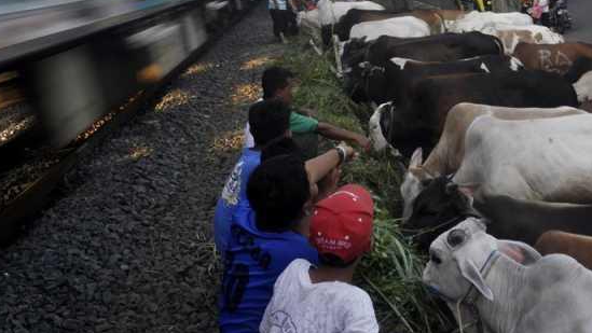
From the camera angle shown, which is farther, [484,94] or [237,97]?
[237,97]

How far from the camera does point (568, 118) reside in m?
4.69

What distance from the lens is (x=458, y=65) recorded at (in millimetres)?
7606

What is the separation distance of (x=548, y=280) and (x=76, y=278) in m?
2.91

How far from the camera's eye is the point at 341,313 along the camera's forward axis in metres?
2.04

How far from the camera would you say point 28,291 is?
4.24 m

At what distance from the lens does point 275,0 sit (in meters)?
14.9

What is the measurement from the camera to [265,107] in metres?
3.47

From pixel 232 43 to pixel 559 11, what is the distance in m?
7.68

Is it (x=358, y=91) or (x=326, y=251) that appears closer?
(x=326, y=251)

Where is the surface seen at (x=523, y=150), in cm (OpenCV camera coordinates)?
(161, -11, 460)

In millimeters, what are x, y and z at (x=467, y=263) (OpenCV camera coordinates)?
(830, 470, 3158)

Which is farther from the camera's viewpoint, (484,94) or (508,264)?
(484,94)

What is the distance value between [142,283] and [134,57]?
6.41 m

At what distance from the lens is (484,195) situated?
4.38 metres

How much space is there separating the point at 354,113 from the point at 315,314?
652 cm

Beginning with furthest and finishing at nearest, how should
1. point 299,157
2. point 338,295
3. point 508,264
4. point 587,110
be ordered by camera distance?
point 587,110, point 508,264, point 299,157, point 338,295

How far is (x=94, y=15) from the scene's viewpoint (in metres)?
6.95

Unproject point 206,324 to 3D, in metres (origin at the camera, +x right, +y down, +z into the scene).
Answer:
(-0.50, 0.88, 3.72)

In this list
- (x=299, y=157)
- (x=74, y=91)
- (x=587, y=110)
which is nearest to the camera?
(x=299, y=157)

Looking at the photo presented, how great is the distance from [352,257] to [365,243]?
6 cm

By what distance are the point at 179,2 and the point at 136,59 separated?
1605 millimetres

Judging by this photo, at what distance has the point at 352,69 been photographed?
9343 mm
